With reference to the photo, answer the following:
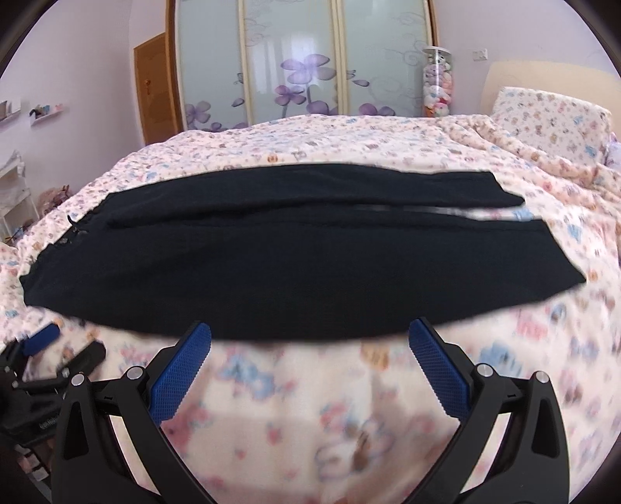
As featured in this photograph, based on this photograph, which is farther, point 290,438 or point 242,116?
point 242,116

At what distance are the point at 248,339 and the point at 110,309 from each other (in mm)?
146

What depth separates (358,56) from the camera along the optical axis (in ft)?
5.00

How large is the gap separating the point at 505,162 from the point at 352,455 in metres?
0.73

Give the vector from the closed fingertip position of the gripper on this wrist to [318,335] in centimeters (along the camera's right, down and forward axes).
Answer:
(0.4, 1.9, 2.3)

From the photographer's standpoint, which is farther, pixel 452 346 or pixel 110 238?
pixel 110 238

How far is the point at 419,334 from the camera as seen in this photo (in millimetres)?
99

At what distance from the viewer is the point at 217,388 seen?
0.404ft

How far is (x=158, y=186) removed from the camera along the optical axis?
17.41 inches

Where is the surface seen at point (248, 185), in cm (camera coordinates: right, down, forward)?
(-9.6, -10.3, 35.2)

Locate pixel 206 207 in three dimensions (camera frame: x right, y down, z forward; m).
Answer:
(-0.140, -0.061, 0.296)

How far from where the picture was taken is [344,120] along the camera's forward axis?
1.00 meters

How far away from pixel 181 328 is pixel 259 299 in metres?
0.07

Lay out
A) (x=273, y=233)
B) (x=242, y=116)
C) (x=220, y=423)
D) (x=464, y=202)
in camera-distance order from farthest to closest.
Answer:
(x=242, y=116) > (x=464, y=202) > (x=273, y=233) > (x=220, y=423)

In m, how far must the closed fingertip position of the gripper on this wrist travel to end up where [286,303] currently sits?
0.05

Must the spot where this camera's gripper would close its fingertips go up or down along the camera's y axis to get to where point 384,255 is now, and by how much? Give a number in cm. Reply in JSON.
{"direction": "up", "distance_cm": 3.4}

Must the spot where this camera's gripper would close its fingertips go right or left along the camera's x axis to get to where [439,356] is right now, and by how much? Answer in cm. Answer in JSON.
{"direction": "right", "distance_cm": 4.9}

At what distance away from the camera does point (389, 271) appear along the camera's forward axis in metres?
0.19

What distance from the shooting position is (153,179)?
545 mm

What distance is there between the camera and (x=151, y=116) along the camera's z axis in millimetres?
2238

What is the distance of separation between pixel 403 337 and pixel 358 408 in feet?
0.19

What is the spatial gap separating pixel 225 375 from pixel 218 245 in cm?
13.0

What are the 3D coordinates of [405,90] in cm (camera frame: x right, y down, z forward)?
(85.8, -146.9, 167.3)

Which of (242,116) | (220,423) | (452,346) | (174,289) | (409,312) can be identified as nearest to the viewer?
(452,346)

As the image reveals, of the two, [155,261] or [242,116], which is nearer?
[155,261]

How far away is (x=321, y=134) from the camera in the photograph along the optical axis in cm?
84.7

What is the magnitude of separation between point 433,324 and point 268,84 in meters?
2.27
